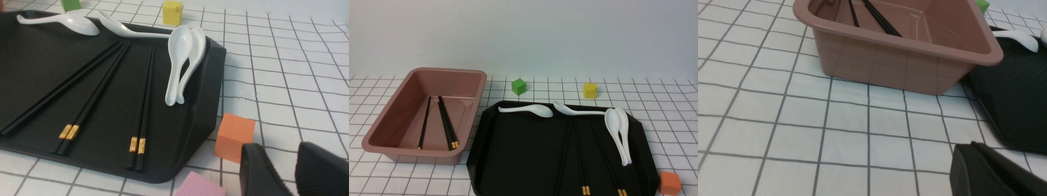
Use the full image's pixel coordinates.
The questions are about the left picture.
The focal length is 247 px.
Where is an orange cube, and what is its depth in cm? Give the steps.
Location: (234, 137)
Opposite edges: (228, 160), (241, 117)
Apparent size = sqrt((241 - 228)^2 + (160 - 117)^2) = 45 px
Physical size: about 5.0 cm
Depth = focal length * physical size / apparent size = 247 * 5.0 / 45 = 27.4 cm
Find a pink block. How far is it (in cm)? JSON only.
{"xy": [200, 186], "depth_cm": 22.2}
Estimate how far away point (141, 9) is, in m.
0.603
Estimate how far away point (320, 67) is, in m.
0.441
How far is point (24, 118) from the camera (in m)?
0.323
